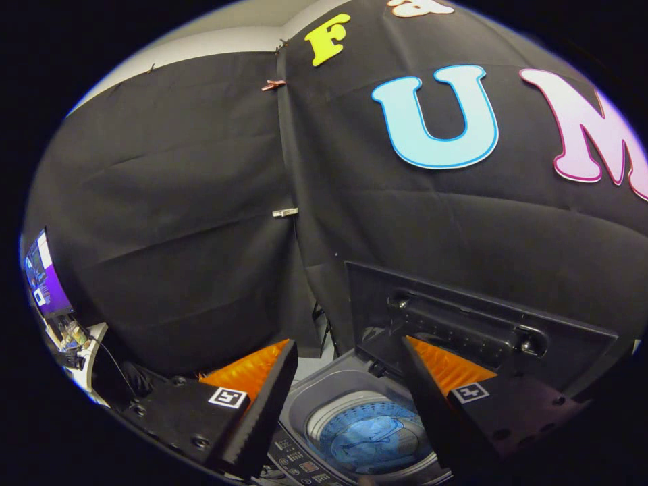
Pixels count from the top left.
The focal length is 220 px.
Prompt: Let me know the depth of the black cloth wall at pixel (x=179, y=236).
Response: 0.693 m

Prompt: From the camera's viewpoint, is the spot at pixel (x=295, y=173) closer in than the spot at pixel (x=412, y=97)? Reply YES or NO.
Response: NO

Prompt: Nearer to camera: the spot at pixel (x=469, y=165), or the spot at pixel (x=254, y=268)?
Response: the spot at pixel (x=469, y=165)

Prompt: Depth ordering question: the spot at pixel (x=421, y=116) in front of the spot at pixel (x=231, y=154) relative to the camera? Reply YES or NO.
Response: YES

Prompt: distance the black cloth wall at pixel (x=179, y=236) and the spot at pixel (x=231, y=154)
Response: 0.415 m

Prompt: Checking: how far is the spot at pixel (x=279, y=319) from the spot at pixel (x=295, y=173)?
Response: 0.759 m

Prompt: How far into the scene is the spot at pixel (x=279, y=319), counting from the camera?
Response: 0.986 m

